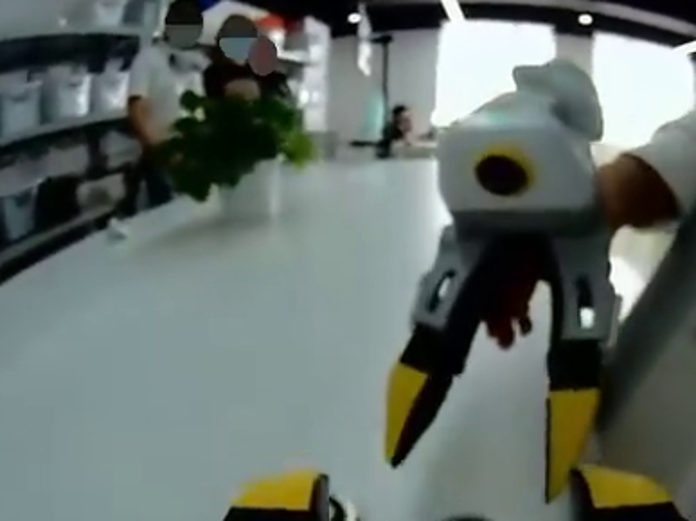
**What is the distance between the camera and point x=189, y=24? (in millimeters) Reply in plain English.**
From the lens, point x=189, y=24 is about 1405 millimeters away.

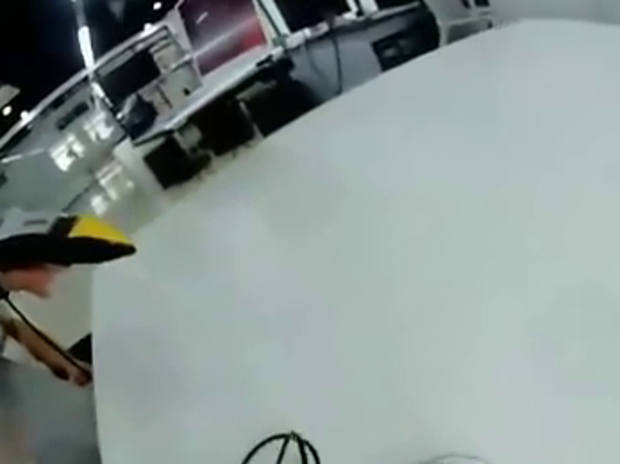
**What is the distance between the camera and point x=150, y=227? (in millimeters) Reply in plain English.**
From the lens, point x=150, y=227 is about 504 millimeters away.

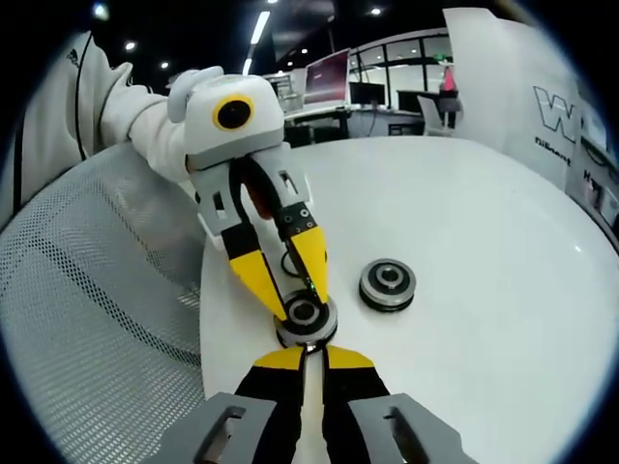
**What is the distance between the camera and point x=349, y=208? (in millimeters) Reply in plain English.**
From the lens, point x=349, y=208 is about 255 millimeters away.

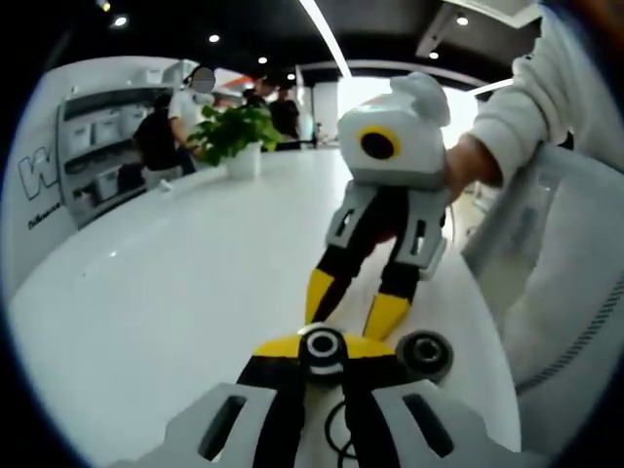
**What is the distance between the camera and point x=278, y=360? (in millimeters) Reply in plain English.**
From the lens, point x=278, y=360 is about 74 millimeters away.

